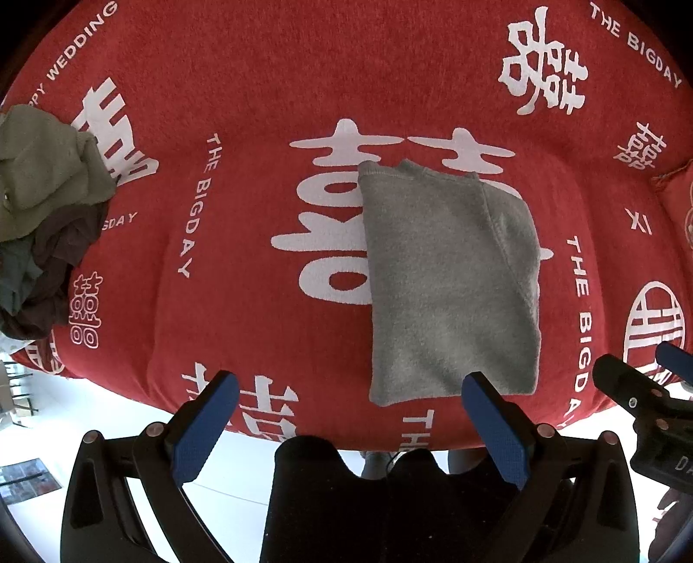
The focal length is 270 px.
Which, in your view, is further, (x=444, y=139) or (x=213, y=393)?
(x=444, y=139)

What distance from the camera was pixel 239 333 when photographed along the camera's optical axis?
337mm

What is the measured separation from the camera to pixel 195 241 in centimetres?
37.8

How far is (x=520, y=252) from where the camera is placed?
25.4 centimetres

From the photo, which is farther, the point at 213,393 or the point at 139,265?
the point at 139,265

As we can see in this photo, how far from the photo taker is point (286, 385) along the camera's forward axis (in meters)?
0.32

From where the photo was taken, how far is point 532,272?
0.809ft

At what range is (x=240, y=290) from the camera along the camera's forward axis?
0.35m

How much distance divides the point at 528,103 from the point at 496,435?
457 millimetres

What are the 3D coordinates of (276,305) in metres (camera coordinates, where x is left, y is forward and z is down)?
(0.091, 0.334, 0.013)

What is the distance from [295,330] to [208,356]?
0.14 meters

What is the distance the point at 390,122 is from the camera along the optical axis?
14.18 inches

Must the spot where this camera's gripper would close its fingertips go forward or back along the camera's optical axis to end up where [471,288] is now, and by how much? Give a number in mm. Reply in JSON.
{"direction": "forward", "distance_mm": 126}

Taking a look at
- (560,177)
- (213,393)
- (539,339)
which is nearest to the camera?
(213,393)

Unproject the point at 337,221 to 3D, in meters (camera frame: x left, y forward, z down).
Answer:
(0.013, 0.342, -0.097)

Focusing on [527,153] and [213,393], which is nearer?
[213,393]

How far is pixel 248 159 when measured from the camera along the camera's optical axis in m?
0.40

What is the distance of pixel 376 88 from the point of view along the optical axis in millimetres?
300

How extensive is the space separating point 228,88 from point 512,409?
1.587 ft

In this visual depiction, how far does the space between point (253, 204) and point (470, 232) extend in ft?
1.00

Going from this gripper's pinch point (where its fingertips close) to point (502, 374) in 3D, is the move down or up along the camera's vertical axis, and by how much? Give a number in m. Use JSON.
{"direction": "down", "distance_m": 0.052}

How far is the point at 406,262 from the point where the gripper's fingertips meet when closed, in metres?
0.17

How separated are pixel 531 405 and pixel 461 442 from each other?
0.11m

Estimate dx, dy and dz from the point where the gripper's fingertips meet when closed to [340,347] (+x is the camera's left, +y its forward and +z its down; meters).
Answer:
(0.008, 0.184, 0.028)

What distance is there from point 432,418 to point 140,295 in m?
0.52

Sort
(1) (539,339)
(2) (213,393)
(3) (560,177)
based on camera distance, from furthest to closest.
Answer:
(3) (560,177), (1) (539,339), (2) (213,393)

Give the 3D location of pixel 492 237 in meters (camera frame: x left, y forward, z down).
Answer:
(-0.164, 0.263, -0.065)
